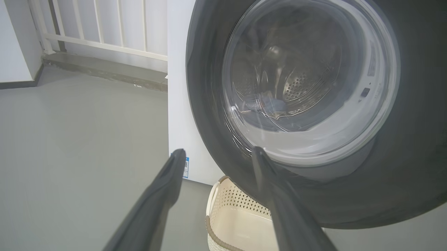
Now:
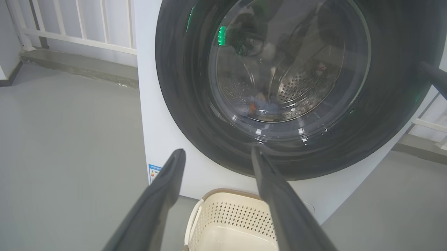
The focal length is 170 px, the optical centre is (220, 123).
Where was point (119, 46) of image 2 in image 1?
[134, 49]
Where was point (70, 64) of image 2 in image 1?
[88, 66]
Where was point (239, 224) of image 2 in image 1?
[249, 207]
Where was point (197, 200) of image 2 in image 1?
[213, 184]
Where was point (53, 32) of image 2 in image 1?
[73, 37]
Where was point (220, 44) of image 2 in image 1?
[236, 49]
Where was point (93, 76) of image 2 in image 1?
[110, 77]
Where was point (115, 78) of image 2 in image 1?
[130, 79]
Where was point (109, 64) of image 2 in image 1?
[124, 66]
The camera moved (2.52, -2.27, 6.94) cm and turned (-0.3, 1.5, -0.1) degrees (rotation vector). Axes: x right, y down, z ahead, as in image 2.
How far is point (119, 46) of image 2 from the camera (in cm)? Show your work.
In image 1: (134, 49)
Lens distortion: small
With the camera's turn undone = (134, 49) rotated by (0.3, -1.5, 0.1) degrees = (128, 47)
Disparity in x = 128 - 119 = 9 px, too small to triangulate
Depth ≈ 112.1 cm
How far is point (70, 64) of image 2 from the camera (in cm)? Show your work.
In image 1: (88, 66)
Lens distortion: too large to triangulate
Depth ≈ 112.1 cm
